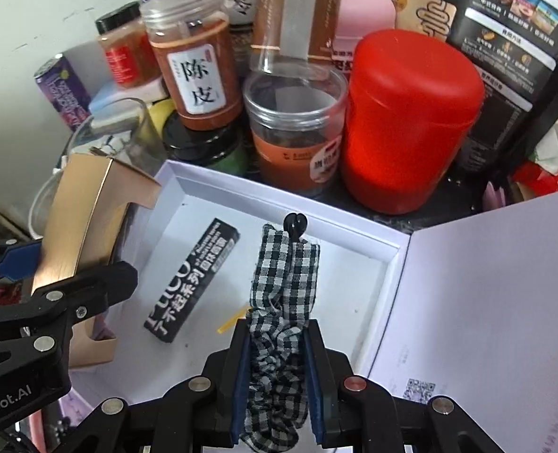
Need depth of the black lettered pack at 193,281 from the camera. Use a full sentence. Seen from the camera, the black lettered pack at 193,281 lies at a depth of 235 mm.
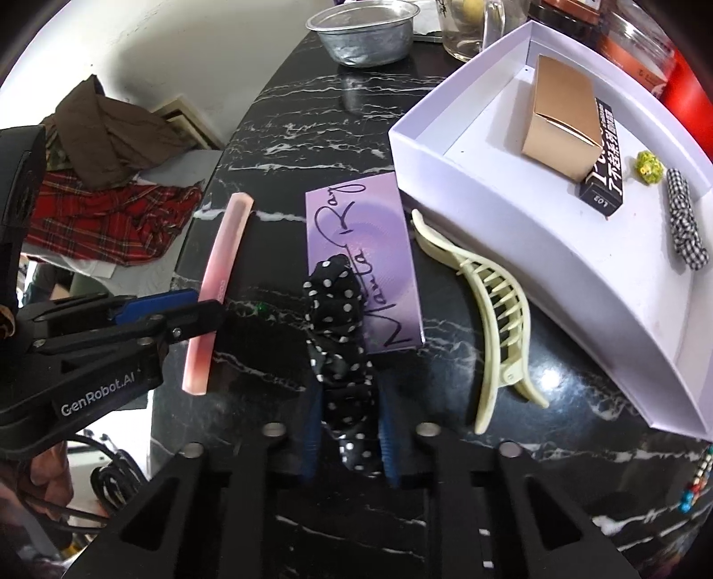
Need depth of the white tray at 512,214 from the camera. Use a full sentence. Seen from the camera, the white tray at 512,214 lies at a depth of 80 mm.
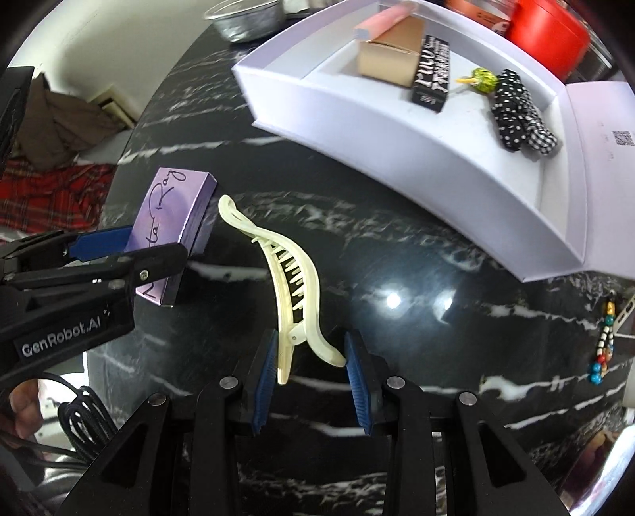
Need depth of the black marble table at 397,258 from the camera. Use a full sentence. Seen from the camera, the black marble table at 397,258 lies at a depth of 133 mm.
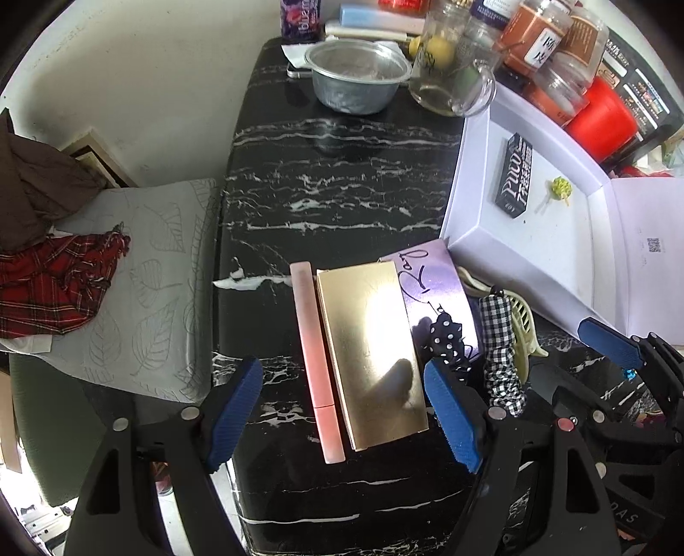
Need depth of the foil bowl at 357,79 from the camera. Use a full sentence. Seen from the camera, the foil bowl at 357,79 lies at a depth of 157 mm.
